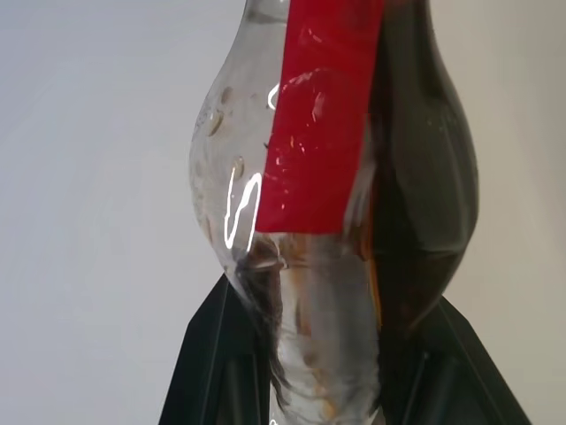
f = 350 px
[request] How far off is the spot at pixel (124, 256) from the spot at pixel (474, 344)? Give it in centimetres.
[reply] roughly 28.0 centimetres
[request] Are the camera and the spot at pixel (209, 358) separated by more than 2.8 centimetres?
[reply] yes
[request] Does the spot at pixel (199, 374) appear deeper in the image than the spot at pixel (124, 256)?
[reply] no
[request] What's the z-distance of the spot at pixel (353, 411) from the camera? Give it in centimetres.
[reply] The spot at pixel (353, 411) sits about 7.0 centimetres away.
